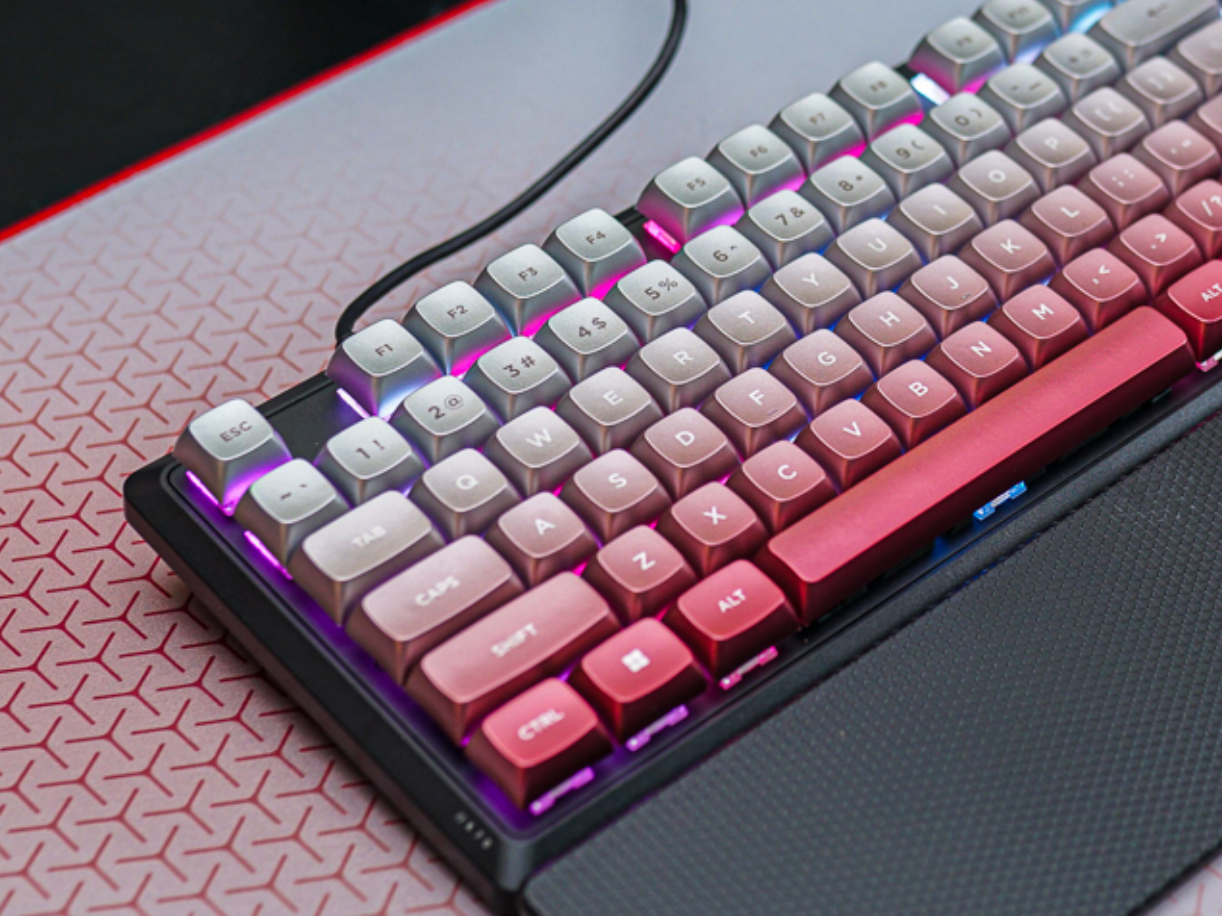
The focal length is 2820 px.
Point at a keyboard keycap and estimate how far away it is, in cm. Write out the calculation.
Position in the image: (974, 460)
Edge pixels: (778, 582), (1176, 333)
Size in the image = sqrt((1176 - 778)^2 + (582 - 333)^2) = 469 px
Actual size: about 10.4 cm
Distance = focal length * actual size / size in the image = 2820 * 10.4 / 469 = 62.5 cm
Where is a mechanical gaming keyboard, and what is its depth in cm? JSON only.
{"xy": [1065, 430], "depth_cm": 63.5}
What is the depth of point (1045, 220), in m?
0.67
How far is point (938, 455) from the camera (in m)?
0.62
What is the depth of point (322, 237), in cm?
70.5
